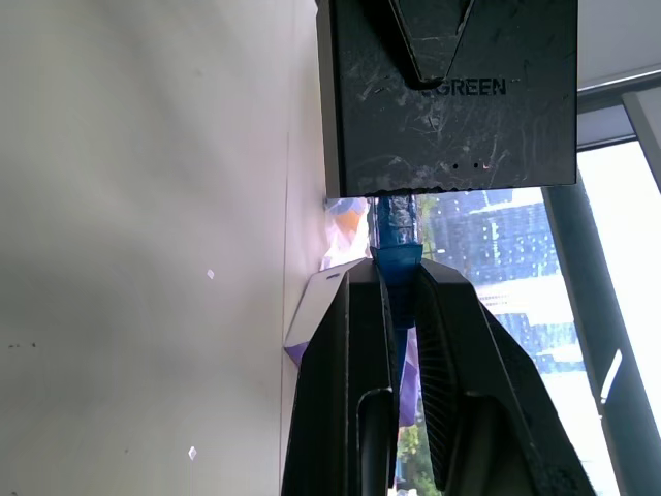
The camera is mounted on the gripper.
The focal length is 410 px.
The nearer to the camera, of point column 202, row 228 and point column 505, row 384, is point column 505, row 384.
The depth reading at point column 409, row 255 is 0.09 m.
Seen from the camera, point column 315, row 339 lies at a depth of 0.07 m.
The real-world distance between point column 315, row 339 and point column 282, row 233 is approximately 0.27 m.
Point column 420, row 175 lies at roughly 0.08 m from the camera.
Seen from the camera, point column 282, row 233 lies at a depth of 0.34 m.
